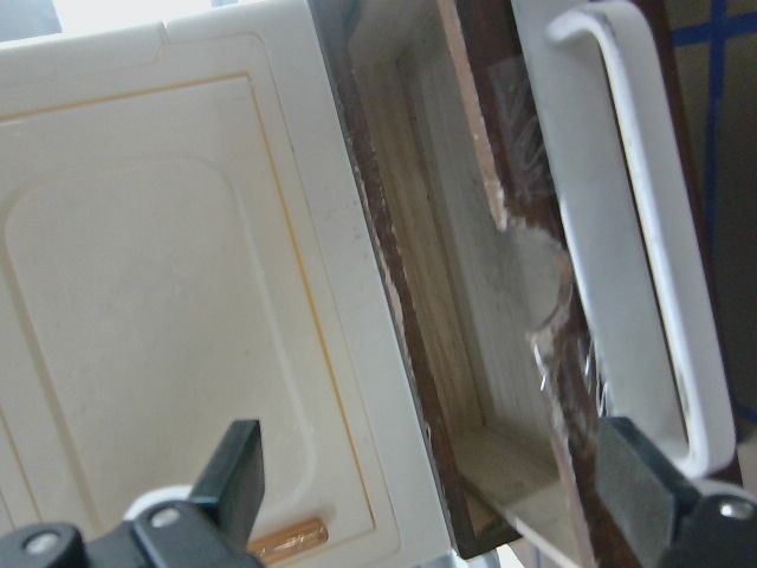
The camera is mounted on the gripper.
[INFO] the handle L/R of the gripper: Right
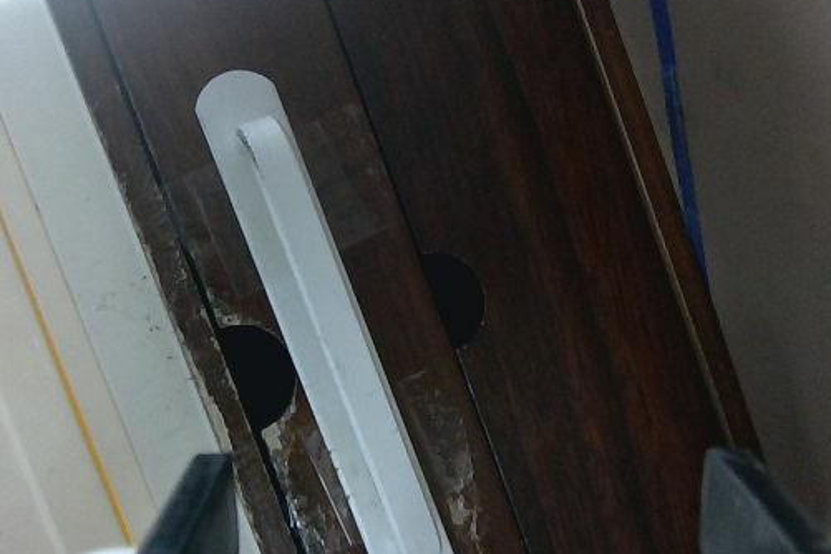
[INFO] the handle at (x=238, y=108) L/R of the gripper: Left
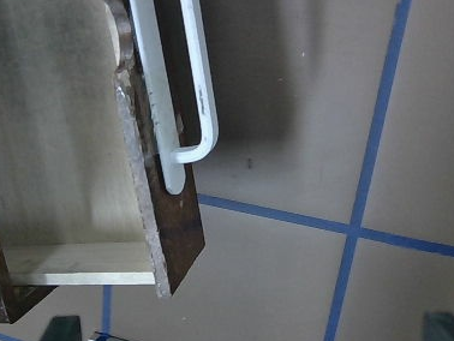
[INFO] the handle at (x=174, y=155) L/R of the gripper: Left
